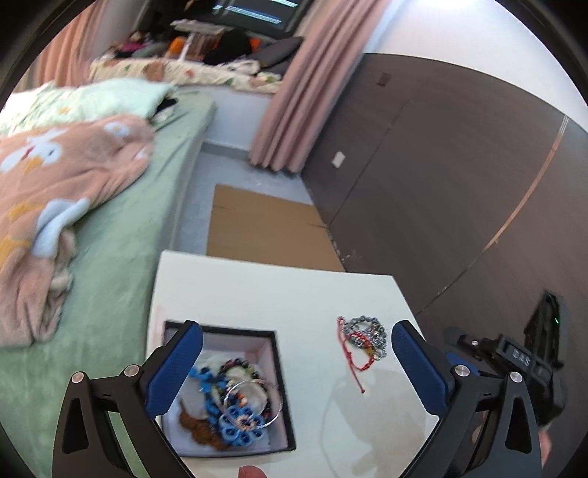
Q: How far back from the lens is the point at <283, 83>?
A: 45.2 in.
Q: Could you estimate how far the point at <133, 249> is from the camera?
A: 10.2 in.
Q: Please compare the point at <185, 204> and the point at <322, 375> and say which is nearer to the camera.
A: The point at <322, 375>.
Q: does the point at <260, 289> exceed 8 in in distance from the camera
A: Yes.
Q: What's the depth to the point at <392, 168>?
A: 36.0 in.
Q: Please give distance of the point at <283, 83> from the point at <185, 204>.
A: 38.8 in.
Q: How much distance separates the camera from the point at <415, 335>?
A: 3.4 in.
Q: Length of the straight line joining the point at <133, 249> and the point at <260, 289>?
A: 7.5 in.
